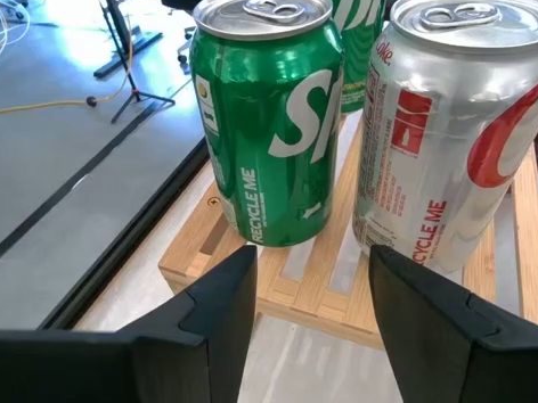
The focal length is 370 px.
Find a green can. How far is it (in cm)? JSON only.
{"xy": [267, 118], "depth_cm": 14.3}
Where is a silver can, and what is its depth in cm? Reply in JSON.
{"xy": [462, 129], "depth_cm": 11.8}
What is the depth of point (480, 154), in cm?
12.5
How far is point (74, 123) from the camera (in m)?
2.285
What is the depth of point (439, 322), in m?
0.067
